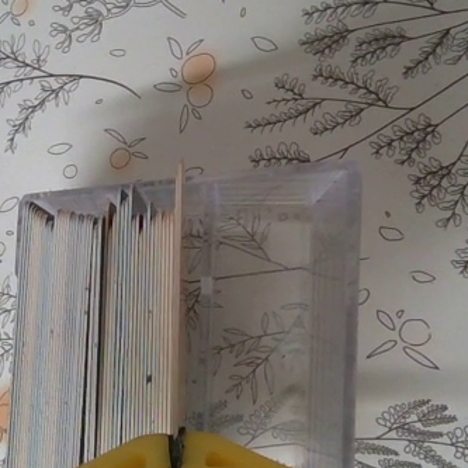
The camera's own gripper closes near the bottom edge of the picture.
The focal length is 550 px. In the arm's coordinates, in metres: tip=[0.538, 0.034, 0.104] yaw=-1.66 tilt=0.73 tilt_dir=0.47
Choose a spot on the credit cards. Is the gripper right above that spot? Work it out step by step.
Credit cards: at (90, 323)
Where the gripper would land: (290, 405)
Gap right in the image ≈ -0.032 m
Gap up in the image ≈ 0.025 m
Image right, in the arm's axes = (cos(yaw), sin(yaw)) = (cos(-1.66), sin(-1.66)) = (-0.089, -0.996)
Image up, in the arm's axes = (-sin(yaw), cos(yaw)) = (0.996, -0.089)
Move = gap right × image right + gap up × image up = -0.032 × (-0.089, -0.996) + 0.025 × (0.996, -0.089) = (0.028, 0.030) m
New position = tip + move = (0.538, 0.034) + (0.028, 0.030) = (0.566, 0.064) m
Distance to move = √(0.028² + 0.030²) = 0.041 m
Lined up (within 0.02 m)? 0.041 ≥ 0.02, so no
